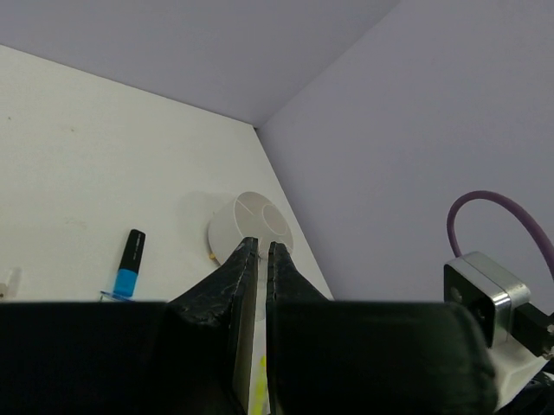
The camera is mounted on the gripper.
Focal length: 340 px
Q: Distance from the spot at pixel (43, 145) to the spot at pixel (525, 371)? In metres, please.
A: 0.58 metres
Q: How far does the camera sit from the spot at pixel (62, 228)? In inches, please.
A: 17 inches
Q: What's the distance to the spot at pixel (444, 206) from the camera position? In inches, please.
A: 29 inches
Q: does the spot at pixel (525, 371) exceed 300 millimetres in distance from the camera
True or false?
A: false
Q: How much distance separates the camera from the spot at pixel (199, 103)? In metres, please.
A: 0.82 metres
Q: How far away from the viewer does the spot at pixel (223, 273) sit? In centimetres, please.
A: 10 centimetres
